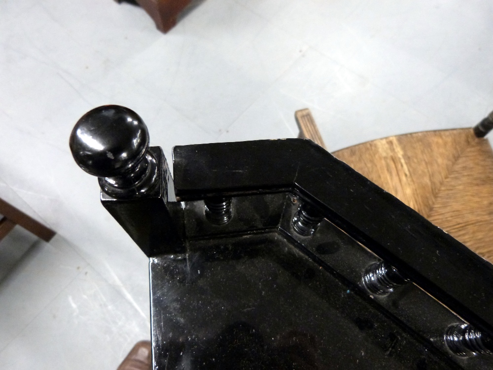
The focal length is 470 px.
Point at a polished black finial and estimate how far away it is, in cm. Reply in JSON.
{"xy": [115, 150], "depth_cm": 23.8}
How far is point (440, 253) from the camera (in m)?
0.274
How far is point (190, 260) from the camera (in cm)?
35.2
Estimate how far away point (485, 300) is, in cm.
26.5
